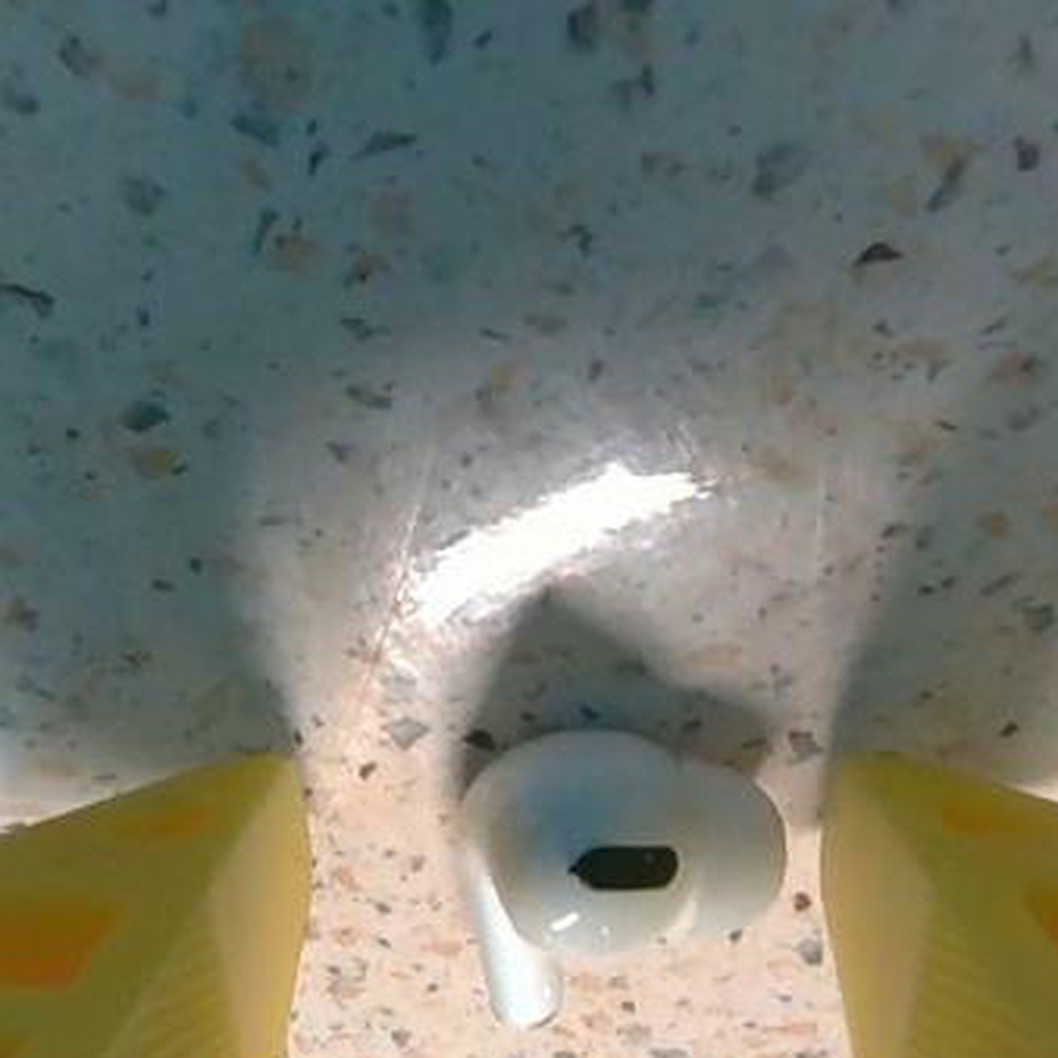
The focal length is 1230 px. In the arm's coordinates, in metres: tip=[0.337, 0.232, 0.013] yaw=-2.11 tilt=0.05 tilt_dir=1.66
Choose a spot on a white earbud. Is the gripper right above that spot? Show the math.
White earbud: pixel (599, 843)
Where the gripper would land: (564, 818)
Gap right in the picture ≈ 0.002 m
Gap up in the picture ≈ 0.010 m (measured parallel to the ground, though from here the point appears below the landing spot)
Picture right, in the arm's axes = (cos(yaw), sin(yaw)) = (cos(-2.11), sin(-2.11)) = (-0.513, -0.858)
Picture up, in the arm's axes = (-sin(yaw), cos(yaw)) = (0.858, -0.513)
Move = gap right × picture right + gap up × picture up = 0.002 × (-0.513, -0.858) + 0.010 × (0.858, -0.513) = (0.008, -0.007) m
Goal = tip + move = (0.337, 0.232) + (0.008, -0.007) = (0.345, 0.225) m
Distance to move = √(0.008² + (-0.007)²) = 0.011 m
Lined up (within 0.02 m)? 0.011 < 0.02, so yes
